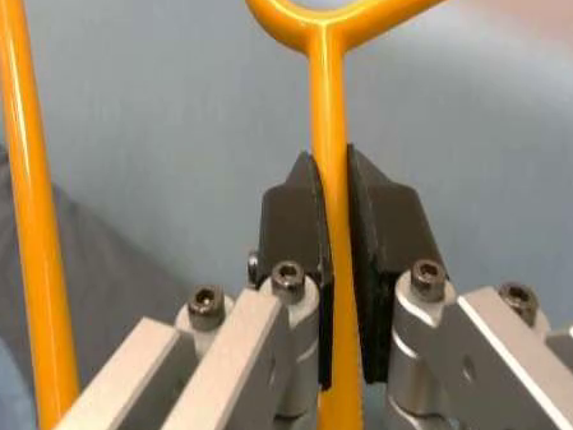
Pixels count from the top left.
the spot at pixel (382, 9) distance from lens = 14.8 cm
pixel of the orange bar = (326, 106)
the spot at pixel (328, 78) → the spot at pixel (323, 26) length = 1.5 cm
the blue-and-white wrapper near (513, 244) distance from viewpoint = no blue-and-white wrapper in view
